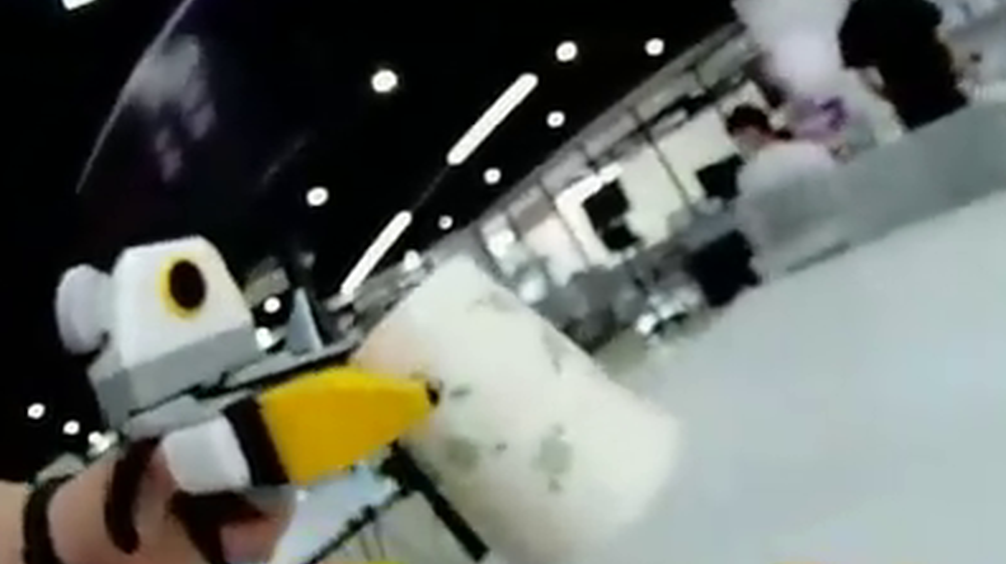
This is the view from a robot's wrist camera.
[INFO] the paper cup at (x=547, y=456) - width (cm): 5.6
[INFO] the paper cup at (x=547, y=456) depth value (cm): 13.9
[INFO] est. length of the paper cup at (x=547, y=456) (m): 0.086
